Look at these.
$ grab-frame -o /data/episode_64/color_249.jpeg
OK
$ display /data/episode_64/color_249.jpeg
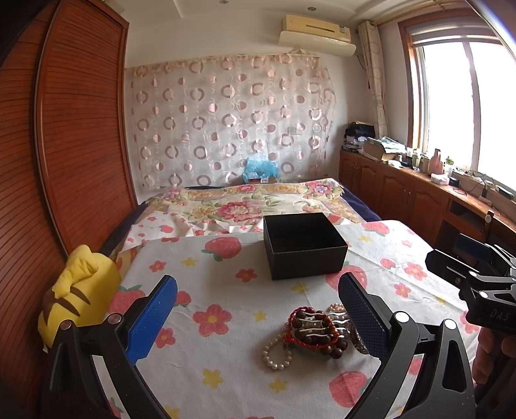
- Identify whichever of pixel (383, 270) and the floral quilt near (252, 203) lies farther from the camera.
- the floral quilt near (252, 203)
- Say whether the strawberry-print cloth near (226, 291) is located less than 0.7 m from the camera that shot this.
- yes
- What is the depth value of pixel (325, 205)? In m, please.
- 1.27 m
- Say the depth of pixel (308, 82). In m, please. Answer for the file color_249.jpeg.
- 1.86 m
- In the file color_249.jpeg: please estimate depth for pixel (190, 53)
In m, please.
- 1.58 m
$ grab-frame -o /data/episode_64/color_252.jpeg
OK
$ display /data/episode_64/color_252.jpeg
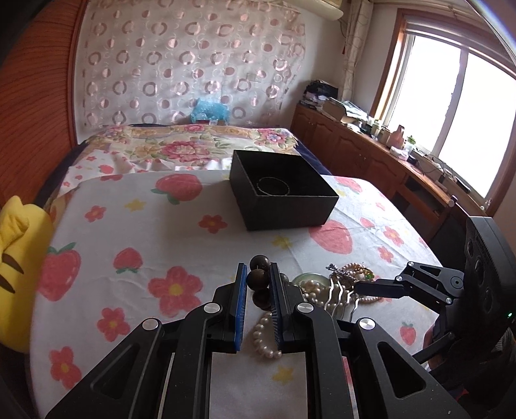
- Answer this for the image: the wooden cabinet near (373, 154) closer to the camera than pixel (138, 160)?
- no
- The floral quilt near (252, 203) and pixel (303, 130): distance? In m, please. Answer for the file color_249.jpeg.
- 1.25 m
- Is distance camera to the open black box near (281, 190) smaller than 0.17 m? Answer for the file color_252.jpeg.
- no
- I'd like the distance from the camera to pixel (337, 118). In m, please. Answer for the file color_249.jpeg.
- 2.07 m
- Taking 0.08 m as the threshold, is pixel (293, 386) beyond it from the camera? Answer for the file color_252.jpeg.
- yes
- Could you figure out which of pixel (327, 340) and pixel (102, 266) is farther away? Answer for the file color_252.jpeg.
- pixel (102, 266)
